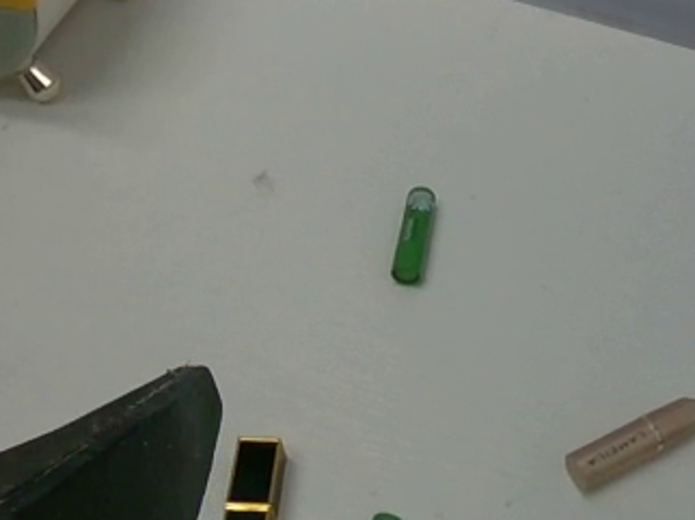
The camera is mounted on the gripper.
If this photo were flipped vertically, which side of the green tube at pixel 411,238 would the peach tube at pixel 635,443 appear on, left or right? Right.
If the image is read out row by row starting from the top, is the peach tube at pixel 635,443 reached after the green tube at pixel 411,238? Yes.
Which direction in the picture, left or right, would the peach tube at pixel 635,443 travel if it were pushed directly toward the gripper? Left.
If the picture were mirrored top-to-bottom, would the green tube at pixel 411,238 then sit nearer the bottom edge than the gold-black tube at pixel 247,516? Yes.
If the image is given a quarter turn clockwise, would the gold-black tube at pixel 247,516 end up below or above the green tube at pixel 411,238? Above.
